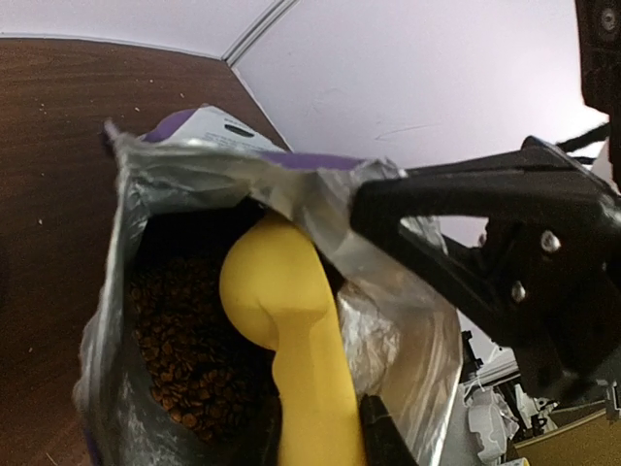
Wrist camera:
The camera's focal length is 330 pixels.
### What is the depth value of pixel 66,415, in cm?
16.4 cm

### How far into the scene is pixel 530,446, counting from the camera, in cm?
216.4 cm

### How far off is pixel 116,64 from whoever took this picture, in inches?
14.7 in

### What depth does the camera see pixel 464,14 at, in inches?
19.5 in

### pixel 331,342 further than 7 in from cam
no

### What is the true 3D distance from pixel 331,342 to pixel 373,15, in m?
0.694 m

